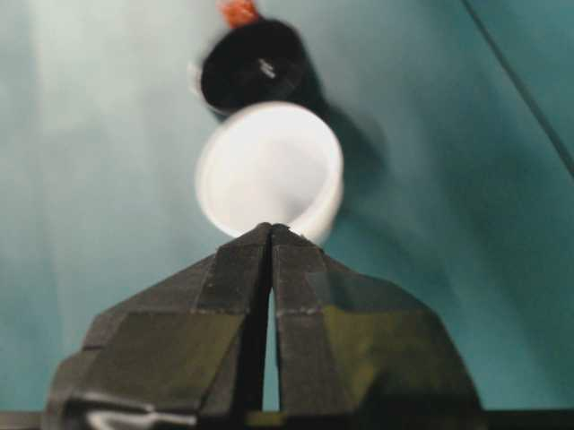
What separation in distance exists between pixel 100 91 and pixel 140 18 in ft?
0.264

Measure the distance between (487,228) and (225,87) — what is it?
187 mm

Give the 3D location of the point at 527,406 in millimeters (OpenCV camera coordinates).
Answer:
(114, 82, 277)

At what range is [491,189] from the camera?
1.069ft

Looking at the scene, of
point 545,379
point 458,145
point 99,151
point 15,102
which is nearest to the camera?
point 545,379

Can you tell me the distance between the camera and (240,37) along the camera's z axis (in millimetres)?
359

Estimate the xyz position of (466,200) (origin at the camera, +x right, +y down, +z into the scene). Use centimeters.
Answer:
(9.9, -2.4, 32.8)

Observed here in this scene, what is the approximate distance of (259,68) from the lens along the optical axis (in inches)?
14.73

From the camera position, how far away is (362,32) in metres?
0.406

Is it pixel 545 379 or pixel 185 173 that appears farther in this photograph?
pixel 185 173

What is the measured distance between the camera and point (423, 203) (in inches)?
13.23

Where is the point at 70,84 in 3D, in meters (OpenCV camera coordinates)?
(-0.198, -0.137, 0.485)

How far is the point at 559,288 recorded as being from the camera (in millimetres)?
294

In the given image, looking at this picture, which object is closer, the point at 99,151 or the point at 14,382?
the point at 14,382

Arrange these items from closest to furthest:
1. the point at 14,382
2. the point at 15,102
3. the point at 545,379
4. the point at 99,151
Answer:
the point at 545,379, the point at 14,382, the point at 99,151, the point at 15,102

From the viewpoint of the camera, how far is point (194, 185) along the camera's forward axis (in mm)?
396

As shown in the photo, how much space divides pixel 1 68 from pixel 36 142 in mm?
118

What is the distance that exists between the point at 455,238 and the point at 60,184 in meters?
0.304

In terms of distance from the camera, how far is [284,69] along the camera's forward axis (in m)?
0.370

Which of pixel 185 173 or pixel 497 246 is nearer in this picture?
pixel 497 246

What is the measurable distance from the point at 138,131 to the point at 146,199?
0.213ft

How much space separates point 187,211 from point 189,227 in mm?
12

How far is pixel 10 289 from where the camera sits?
1.356 ft
